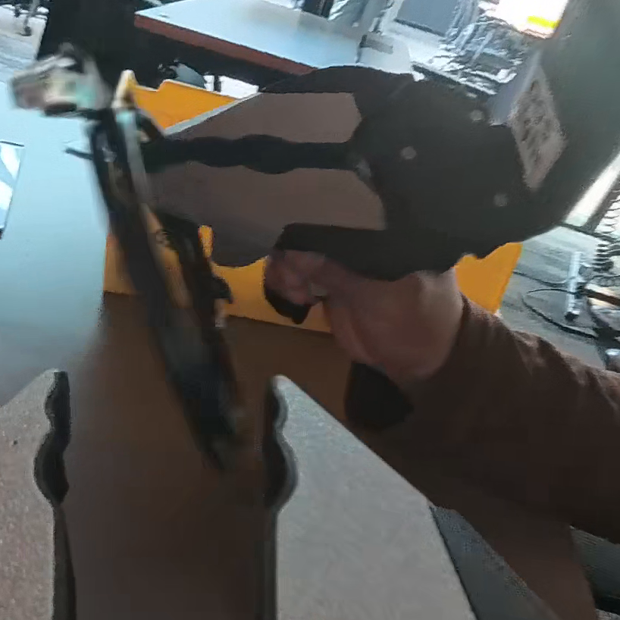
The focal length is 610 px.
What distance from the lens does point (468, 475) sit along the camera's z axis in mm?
392

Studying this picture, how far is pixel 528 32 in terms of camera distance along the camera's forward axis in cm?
554.6

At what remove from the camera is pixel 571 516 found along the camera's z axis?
1.287ft

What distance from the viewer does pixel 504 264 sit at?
0.47 metres

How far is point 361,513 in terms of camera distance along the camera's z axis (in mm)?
92

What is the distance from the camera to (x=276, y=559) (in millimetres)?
80

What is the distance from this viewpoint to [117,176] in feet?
0.56
